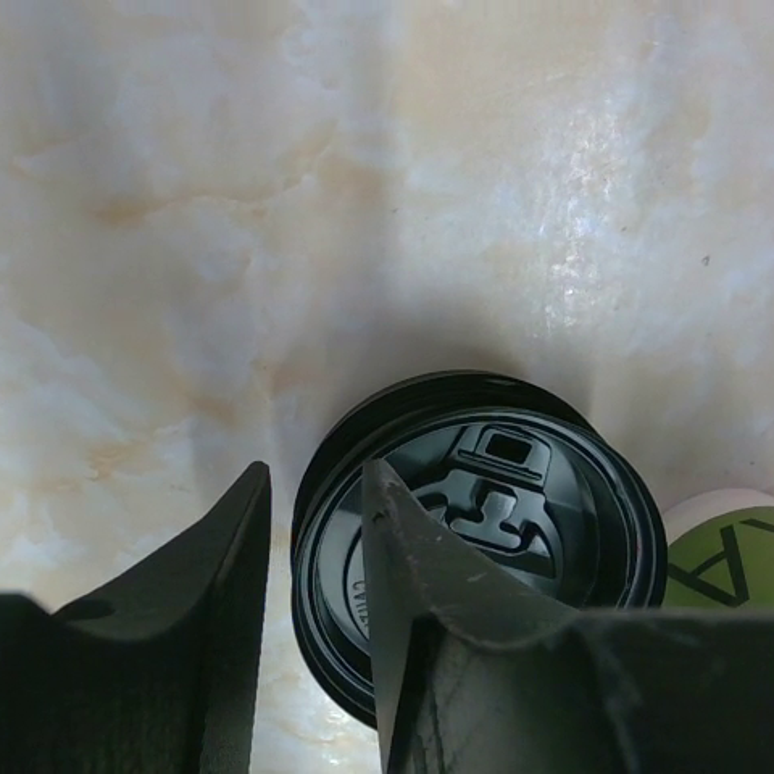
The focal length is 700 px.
Prompt: Tell me the gap between the fingertips and the black cup. Use centimeters. A rough figure will do. Format: JSON
Response: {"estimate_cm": 5}

